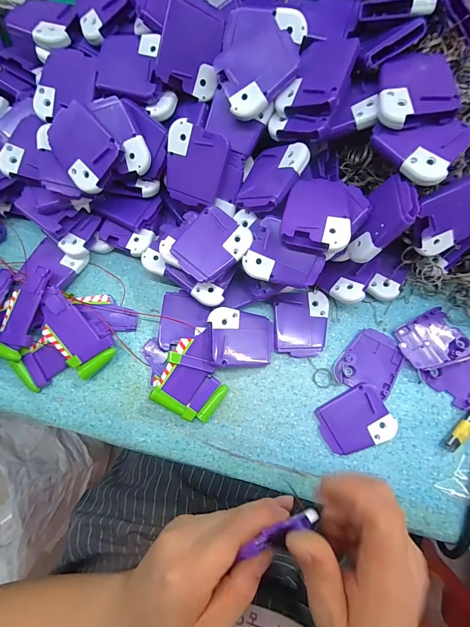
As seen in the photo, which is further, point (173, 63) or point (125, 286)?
point (125, 286)

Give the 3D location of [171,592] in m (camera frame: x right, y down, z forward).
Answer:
(-0.035, 0.157, 0.177)

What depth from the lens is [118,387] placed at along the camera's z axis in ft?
0.981

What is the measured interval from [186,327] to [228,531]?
0.166 meters

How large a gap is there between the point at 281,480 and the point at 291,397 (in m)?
0.071

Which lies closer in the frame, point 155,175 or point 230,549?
point 230,549

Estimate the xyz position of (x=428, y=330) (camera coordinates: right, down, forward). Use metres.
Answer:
(0.187, 0.017, 0.302)

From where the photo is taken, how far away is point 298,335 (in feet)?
0.971

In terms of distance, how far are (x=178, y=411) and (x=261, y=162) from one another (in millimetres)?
233

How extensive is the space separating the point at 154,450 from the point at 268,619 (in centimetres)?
16.4

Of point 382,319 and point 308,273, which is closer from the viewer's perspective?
point 308,273

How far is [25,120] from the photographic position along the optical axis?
285 millimetres

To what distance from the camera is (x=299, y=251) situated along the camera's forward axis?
257mm

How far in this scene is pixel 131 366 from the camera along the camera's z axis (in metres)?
0.304

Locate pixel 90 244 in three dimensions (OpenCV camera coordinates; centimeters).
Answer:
(-14.6, -7.0, 31.7)

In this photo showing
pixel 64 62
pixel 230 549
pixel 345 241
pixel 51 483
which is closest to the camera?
pixel 230 549

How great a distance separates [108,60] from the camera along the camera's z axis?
0.899 feet

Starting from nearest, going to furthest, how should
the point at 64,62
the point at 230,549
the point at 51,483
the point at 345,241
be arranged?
the point at 230,549, the point at 345,241, the point at 64,62, the point at 51,483

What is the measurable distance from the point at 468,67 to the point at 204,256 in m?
0.251

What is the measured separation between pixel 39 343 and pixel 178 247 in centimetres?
16.4

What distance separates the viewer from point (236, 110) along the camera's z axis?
0.253m

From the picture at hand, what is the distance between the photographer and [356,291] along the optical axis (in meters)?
0.284

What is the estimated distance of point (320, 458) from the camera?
0.925ft
